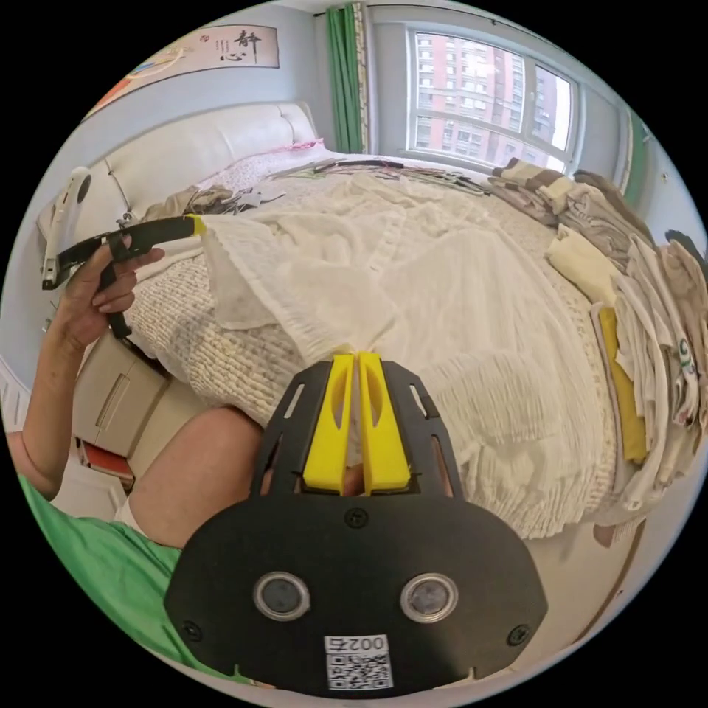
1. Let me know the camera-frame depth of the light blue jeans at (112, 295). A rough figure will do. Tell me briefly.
I can't spot any light blue jeans.
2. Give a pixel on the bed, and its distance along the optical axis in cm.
(221, 354), 26 cm
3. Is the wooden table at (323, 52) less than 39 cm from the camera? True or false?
I can't find the wooden table in this picture.
